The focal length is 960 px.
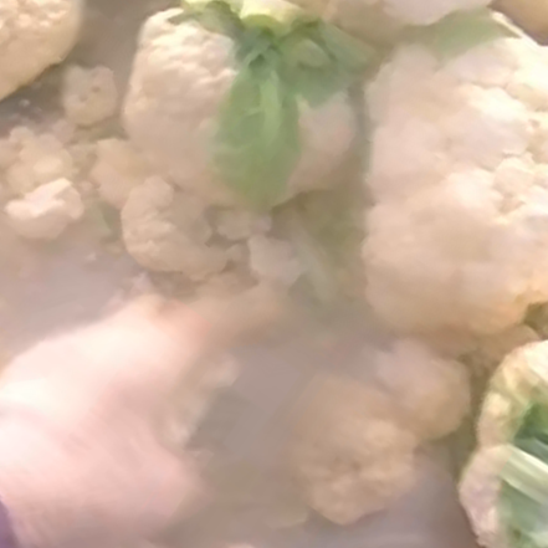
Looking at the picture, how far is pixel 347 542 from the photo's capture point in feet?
1.73

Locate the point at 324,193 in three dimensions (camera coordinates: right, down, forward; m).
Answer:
(0.030, -0.048, 0.568)

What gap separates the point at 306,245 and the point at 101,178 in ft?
0.43

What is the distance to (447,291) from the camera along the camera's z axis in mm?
482

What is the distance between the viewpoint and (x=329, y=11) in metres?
0.57

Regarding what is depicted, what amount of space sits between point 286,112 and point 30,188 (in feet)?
0.56

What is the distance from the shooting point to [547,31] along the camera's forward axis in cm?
61.1

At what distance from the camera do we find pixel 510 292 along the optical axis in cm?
48.0

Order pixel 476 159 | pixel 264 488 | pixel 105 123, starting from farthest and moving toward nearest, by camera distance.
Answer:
1. pixel 105 123
2. pixel 264 488
3. pixel 476 159

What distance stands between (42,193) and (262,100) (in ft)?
0.51

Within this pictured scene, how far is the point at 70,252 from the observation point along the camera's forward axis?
1.880ft

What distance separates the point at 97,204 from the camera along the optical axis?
0.58 metres

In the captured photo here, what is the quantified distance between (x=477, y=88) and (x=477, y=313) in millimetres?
113

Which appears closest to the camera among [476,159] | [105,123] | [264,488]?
[476,159]

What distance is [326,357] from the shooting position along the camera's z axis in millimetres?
547

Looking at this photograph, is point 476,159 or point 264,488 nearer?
point 476,159

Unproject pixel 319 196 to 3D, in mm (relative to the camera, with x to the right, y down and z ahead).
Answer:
(27, -46, 569)

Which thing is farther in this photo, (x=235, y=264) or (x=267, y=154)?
(x=235, y=264)

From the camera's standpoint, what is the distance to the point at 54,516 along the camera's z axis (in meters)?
0.40

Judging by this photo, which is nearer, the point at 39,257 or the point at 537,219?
the point at 537,219

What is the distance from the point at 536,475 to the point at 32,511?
8.77 inches

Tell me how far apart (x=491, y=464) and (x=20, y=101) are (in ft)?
1.21

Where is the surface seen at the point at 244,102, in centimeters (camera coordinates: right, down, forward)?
(-1.5, -8.7, 48.7)
